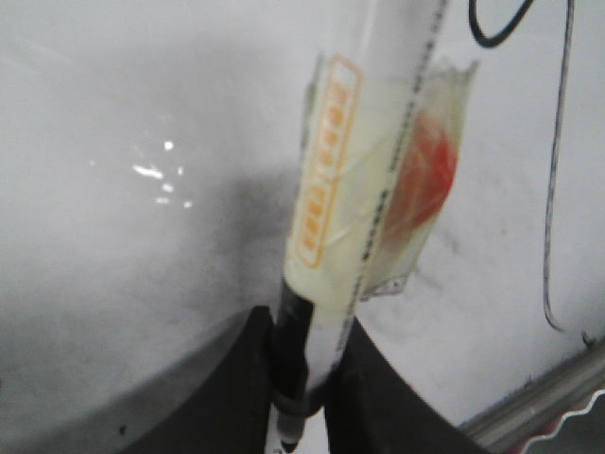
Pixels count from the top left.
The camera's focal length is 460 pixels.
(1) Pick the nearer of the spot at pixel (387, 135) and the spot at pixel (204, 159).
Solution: Going with the spot at pixel (387, 135).
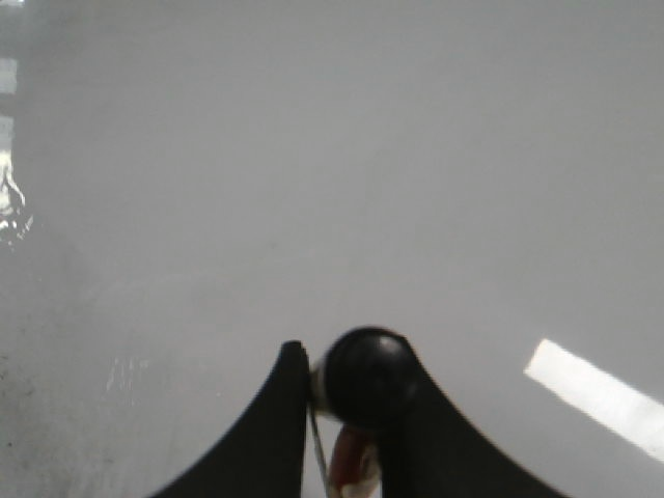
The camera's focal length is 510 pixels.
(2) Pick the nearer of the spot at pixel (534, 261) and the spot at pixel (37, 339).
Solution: Going with the spot at pixel (534, 261).
